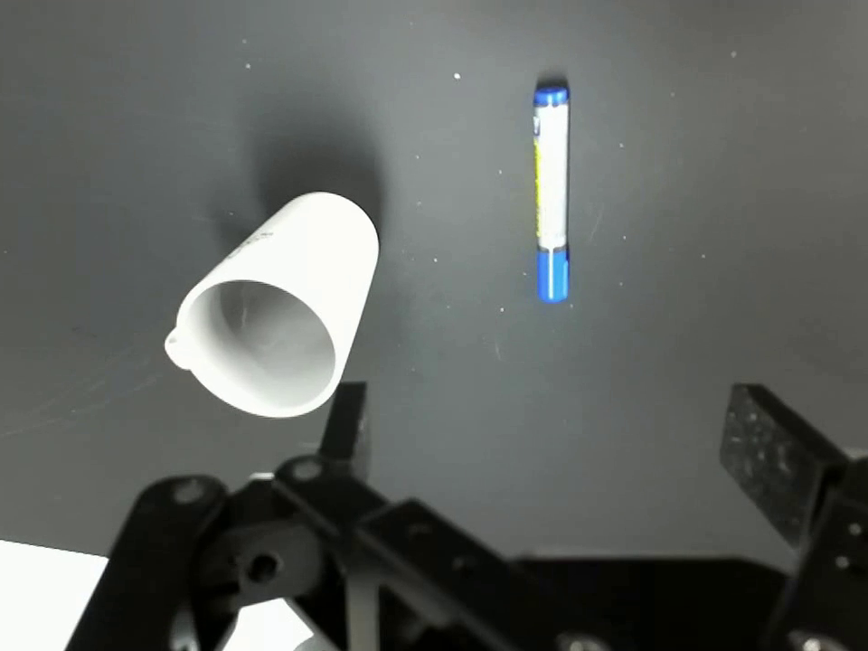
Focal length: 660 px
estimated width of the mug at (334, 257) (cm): 7.7
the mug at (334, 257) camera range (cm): 35.2
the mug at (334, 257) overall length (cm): 14.2
